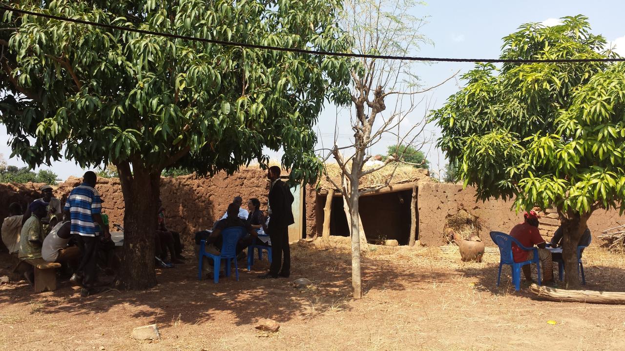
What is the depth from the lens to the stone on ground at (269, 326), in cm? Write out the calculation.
Opposite edges: (256, 324), (279, 328)
Real size parallel to the image plane ≈ 24.1 cm
Size in the image = √((279 - 256)² + (328 - 324)²) = 23 px
Focal length ≈ 510 px
Depth = focal length × real size / size in the image = 510 × 24.1 / 23 = 534.4 cm
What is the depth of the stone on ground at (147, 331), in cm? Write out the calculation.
Opposite edges: (131, 335), (159, 331)
Real size parallel to the image plane ≈ 27.1 cm
Size in the image = √((159 - 131)² + (335 - 331)²) = 28 px
Depth = focal length × real size / size in the image = 510 × 27.1 / 28 = 493.6 cm
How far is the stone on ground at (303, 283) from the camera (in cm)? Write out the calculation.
Opposite edges: (293, 284), (311, 281)
Real size parallel to the image plane ≈ 26.6 cm
Size in the image = √((311 - 293)² + (284 - 281)²) = 18 px
Depth = focal length × real size / size in the image = 510 × 26.6 / 18 = 753.7 cm
